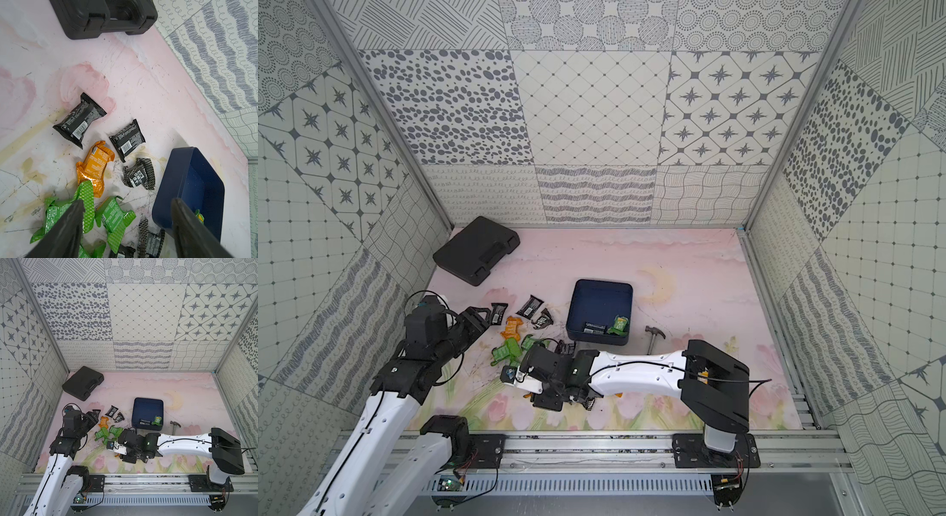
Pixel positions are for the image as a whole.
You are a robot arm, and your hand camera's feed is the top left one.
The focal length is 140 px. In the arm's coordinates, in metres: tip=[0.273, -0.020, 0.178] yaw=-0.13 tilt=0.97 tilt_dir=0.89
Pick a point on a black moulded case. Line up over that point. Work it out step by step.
Black moulded case: pixel (102, 15)
Where the gripper would land: (62, 189)
Gap right in the image ≈ 0.012 m
Gap up in the image ≈ 0.264 m
Image right, in the arm's axes = (cos(yaw), sin(yaw)) = (cos(-0.13), sin(-0.13)) = (0.992, -0.130)
Image up, in the arm's axes = (-sin(yaw), cos(yaw)) = (0.130, 0.992)
Move = gap right × image right + gap up × image up = 0.012 × (0.992, -0.130) + 0.264 × (0.130, 0.992) = (0.046, 0.260) m
Goal = tip + move = (0.273, -0.020) + (0.046, 0.260) = (0.319, 0.240) m
Length of the move = √(0.046² + 0.260²) = 0.264 m
Lined up already (within 0.02 m)? 0.264 ≥ 0.02, so no
